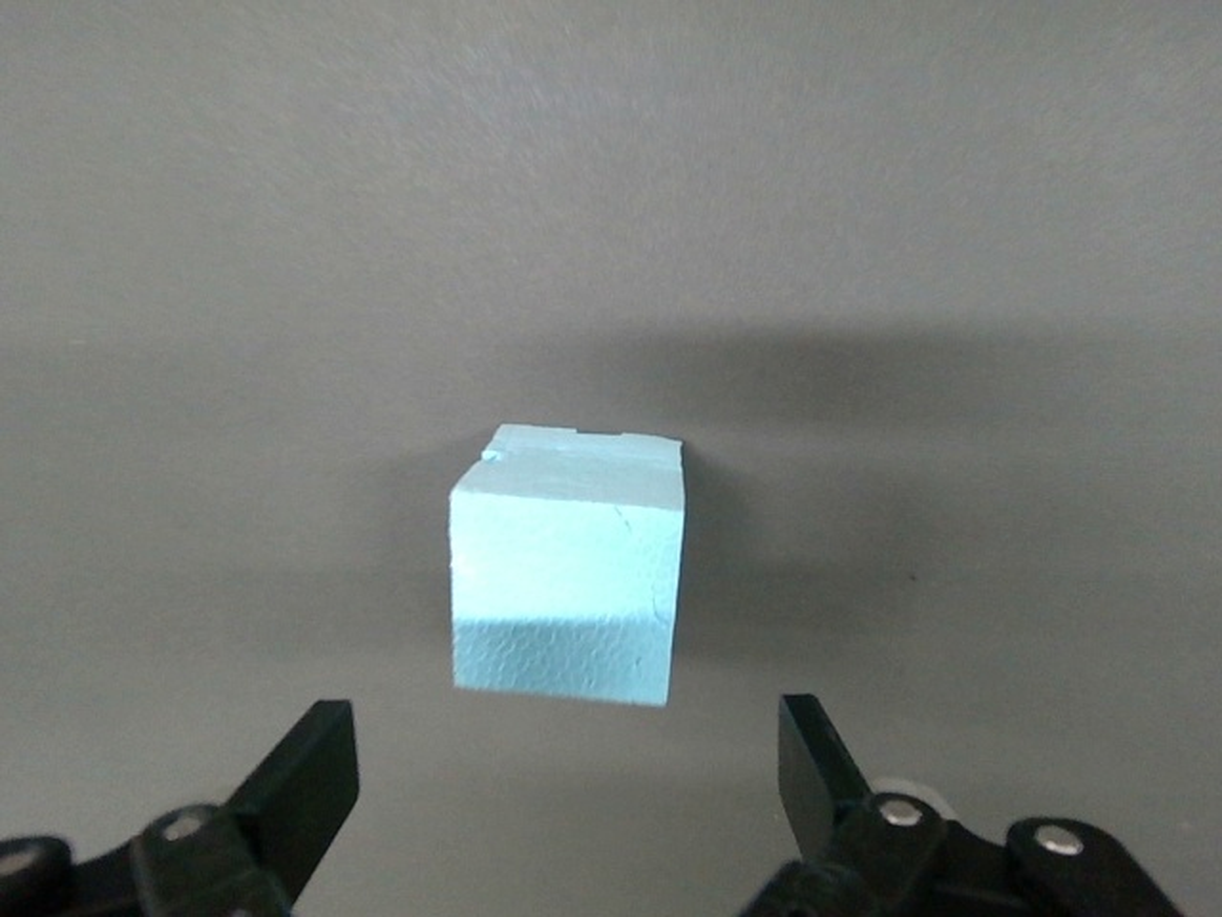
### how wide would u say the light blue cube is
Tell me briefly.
The light blue cube is approximately 5.6 centimetres in width.

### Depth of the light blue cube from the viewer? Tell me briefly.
The distance between the lens and the light blue cube is 17.9 centimetres.

